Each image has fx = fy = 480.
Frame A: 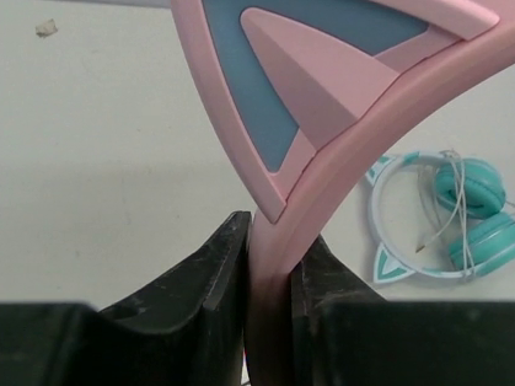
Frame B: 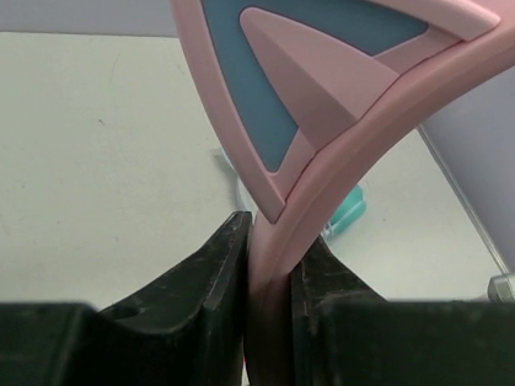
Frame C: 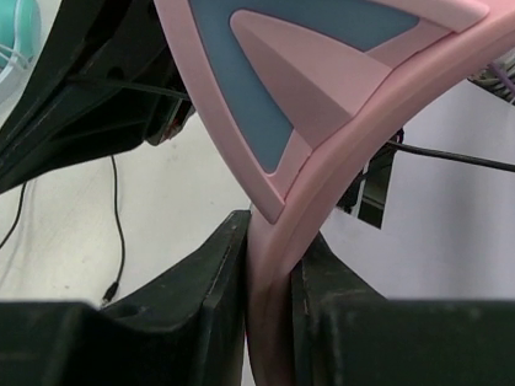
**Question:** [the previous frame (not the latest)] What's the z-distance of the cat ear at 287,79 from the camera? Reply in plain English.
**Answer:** Looks like 0.084 m.

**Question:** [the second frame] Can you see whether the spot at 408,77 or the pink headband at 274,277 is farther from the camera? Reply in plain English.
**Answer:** The pink headband at 274,277 is the farther one.

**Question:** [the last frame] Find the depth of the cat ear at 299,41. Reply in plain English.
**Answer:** It's about 0.079 m away.

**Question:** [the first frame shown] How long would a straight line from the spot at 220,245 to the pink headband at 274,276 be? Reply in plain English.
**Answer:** Close to 0.017 m.

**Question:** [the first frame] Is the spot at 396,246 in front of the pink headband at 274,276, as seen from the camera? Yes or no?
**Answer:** no

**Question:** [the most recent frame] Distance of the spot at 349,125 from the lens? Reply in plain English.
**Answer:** That's 0.085 m.

